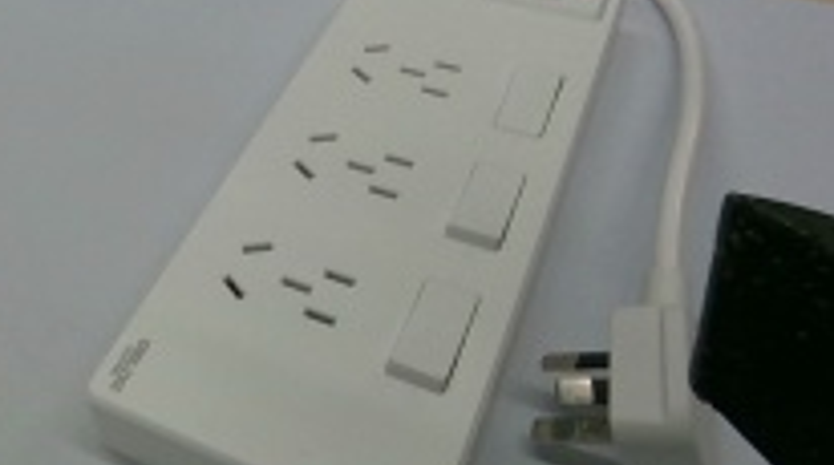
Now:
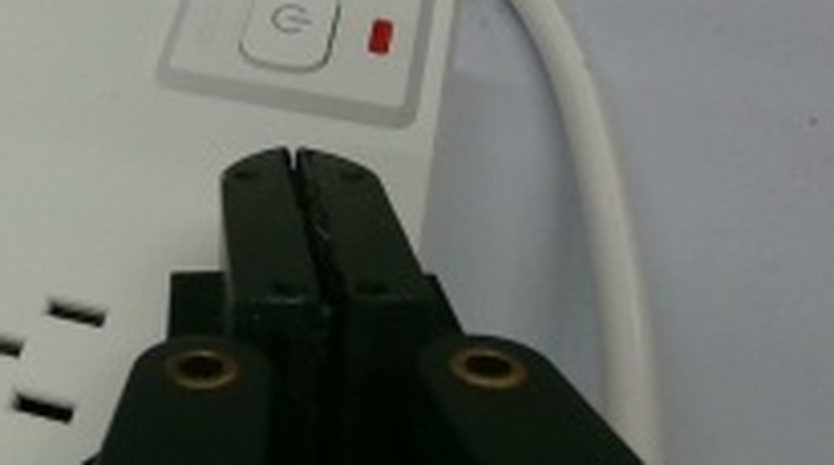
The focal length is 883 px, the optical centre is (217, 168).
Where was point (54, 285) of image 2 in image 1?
[438, 56]
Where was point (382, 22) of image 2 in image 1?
out of view
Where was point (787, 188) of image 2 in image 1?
[799, 91]
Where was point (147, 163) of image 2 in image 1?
[478, 24]
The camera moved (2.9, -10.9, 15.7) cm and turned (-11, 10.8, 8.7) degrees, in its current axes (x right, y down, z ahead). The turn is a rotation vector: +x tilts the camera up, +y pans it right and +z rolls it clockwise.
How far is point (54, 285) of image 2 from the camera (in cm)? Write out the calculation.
Same point in image 1: (438, 56)
Lens distortion: small
Without the rotation = (438, 56) rotated by (11, -10.8, -8.7) degrees = (241, -138)
Shift in y = -138 - 285 = -423 px
Pixels from centre = -138 - 168 = -306 px
Depth = (focal length × move down - pixels from centre × move ahead) / shift = (883 × (-10.9) - (-306) × 15.7) / (-423) = (-9624.7 - (-4804.2)) / (-423) = -4820.5 / (-423) = 11.4 cm
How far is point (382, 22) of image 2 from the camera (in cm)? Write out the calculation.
Same point in image 1: out of view, so can't triangulate
Estimated depth ≈ 13.4 cm
